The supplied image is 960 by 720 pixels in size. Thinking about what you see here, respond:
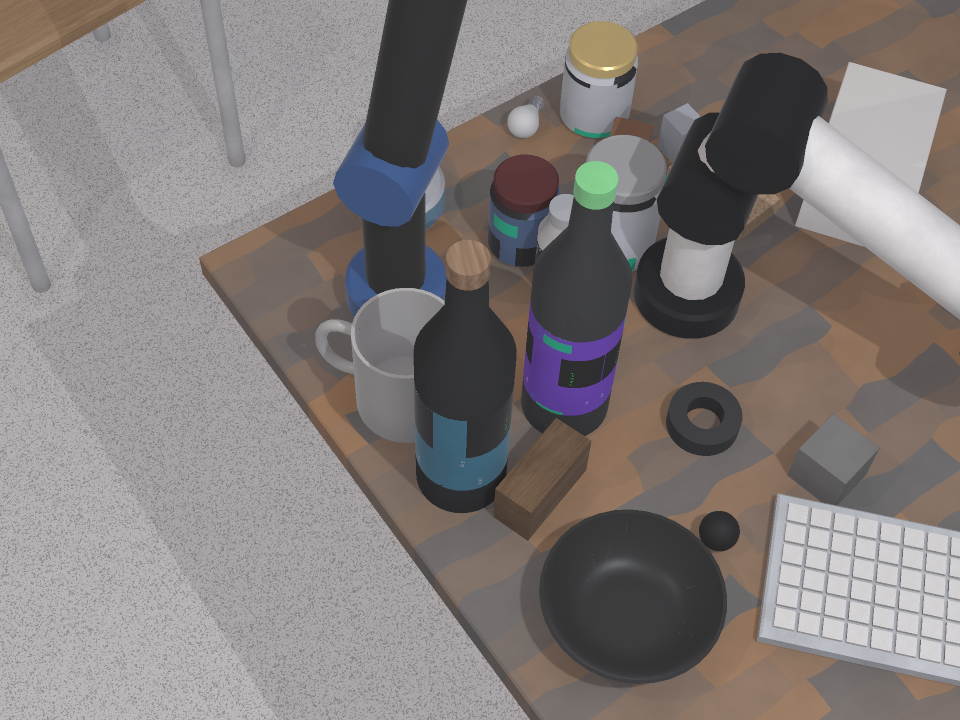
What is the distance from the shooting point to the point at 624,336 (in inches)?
51.87

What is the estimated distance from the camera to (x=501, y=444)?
115.1 cm

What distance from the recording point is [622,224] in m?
1.286

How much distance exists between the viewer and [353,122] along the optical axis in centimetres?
247.7

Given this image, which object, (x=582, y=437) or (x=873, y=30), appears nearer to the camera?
(x=582, y=437)

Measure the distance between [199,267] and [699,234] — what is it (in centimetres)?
126.4

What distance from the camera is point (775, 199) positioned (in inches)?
54.32

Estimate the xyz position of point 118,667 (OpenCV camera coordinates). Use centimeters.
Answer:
(-47.8, 40.7, 194.6)

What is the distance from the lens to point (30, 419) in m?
2.148

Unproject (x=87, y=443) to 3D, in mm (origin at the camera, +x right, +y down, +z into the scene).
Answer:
(-568, 121, 2129)

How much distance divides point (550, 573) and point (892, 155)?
0.511 m

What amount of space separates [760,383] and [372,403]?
0.345 m

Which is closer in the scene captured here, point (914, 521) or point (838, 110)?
point (914, 521)

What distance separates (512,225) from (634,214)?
109 mm

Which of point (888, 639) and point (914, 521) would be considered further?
point (914, 521)

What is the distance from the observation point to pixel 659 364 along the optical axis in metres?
1.302

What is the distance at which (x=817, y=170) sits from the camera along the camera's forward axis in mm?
1109

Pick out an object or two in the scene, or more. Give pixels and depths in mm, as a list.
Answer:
- jar [598,78]: 1374 mm
- bowl [633,596]: 1176 mm
